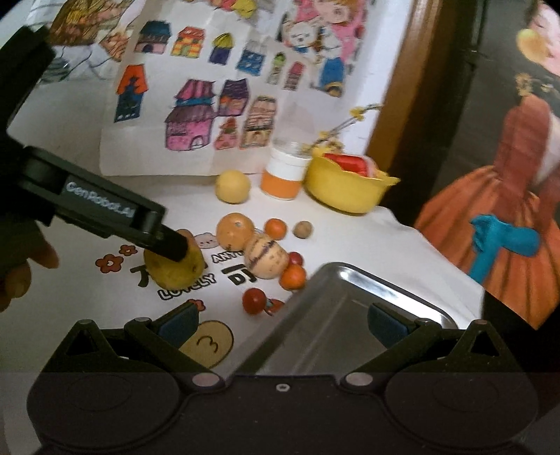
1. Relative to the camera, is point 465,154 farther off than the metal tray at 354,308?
Yes.
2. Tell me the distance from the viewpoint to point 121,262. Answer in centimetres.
~24.3cm.
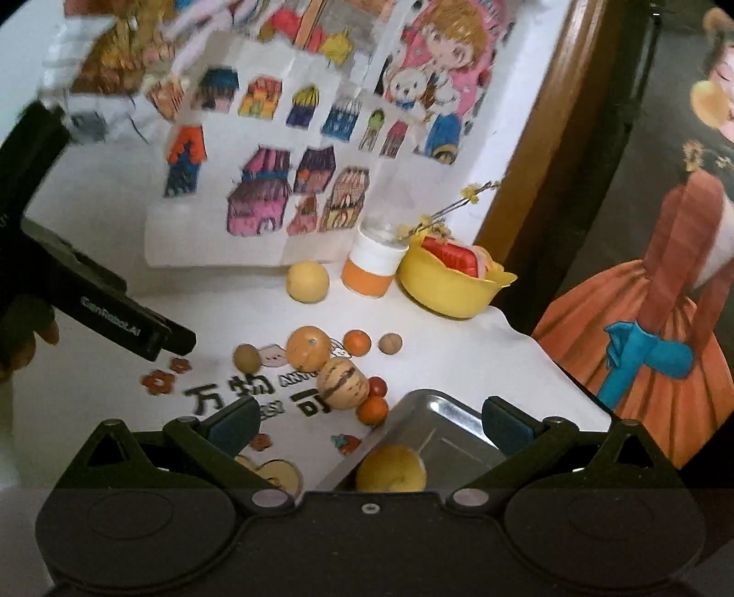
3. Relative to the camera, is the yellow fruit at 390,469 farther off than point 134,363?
No.
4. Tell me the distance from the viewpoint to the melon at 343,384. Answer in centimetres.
~30.3cm.
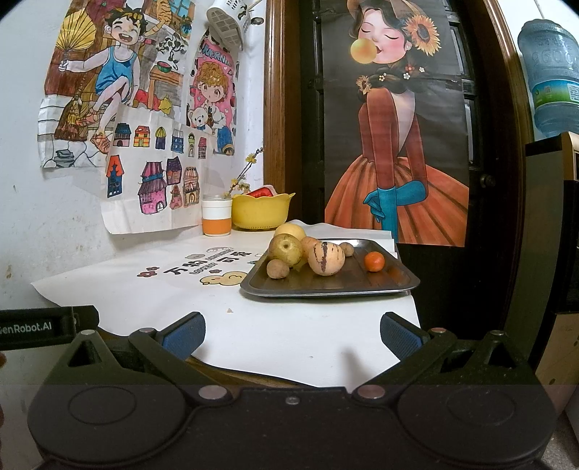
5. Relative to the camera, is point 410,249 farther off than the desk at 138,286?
Yes.
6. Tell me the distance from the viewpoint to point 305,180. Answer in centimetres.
~111.7cm.
